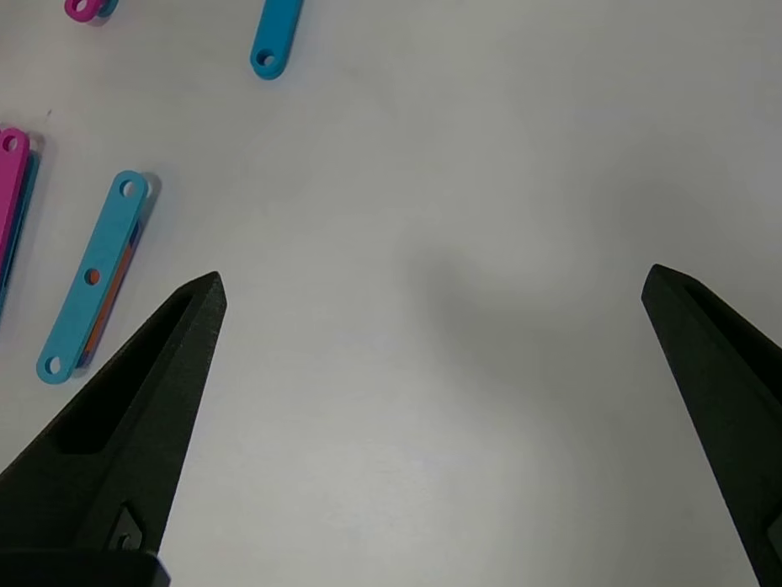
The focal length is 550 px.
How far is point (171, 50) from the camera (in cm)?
30.8
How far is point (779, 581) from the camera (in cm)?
7.8
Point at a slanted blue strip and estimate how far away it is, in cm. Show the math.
Location: (120, 213)
Endpoints: (49, 382), (137, 173)
Span in the image = sqrt((137 - 49)^2 + (382 - 173)^2) = 227 px
True span ≈ 11.7 cm
Distance = focal length * true span / span in the image = 550 * 11.7 / 227 = 28.3 cm
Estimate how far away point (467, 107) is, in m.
0.272
